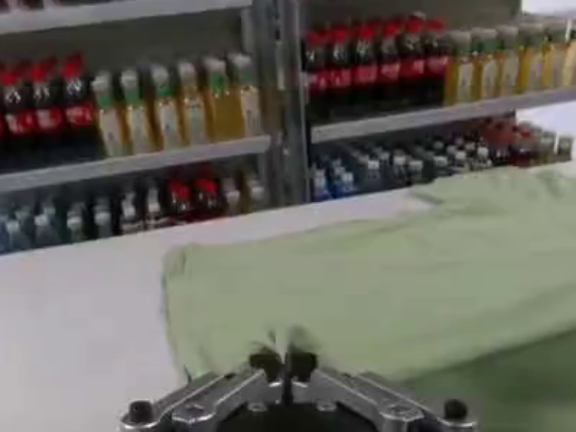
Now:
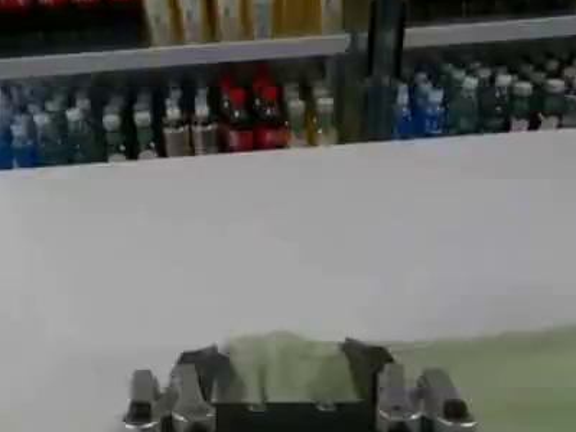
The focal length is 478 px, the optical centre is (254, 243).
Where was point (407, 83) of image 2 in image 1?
[325, 168]
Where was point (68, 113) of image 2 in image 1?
[36, 219]
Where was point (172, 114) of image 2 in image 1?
[128, 212]
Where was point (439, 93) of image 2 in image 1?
[350, 174]
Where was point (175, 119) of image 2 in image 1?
[131, 216]
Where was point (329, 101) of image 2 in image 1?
[261, 189]
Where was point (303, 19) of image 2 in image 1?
[231, 127]
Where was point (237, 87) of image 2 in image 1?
[182, 184]
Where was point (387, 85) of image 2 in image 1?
[308, 173]
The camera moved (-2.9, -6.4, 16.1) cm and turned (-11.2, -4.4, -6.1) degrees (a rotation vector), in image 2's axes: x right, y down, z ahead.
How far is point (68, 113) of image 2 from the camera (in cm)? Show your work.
Match in image 1: (36, 219)
Lens distortion: small
Without the rotation = (36, 219) rotated by (11.2, 4.4, 6.1) degrees = (81, 104)
Parallax in x = 81 - 68 = 13 px
Pixels from centre = 81 - 254 = -173 px
Depth = (focal length * move right - pixels from centre * move ahead) / parallax = (478 * (-2.9) - (-173) * 16.1) / 13 = (-1386.2 - (-2785.3)) / 13 = 1399.1 / 13 = 107.6 cm
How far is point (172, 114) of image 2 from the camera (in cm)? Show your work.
Match in image 1: (128, 212)
Lens distortion: small
Without the rotation = (128, 212) rotated by (11.2, 4.4, 6.1) degrees = (172, 106)
Parallax in y = 106 - 114 = -8 px, too small to triangulate
Depth by eye ~ 111.2 cm
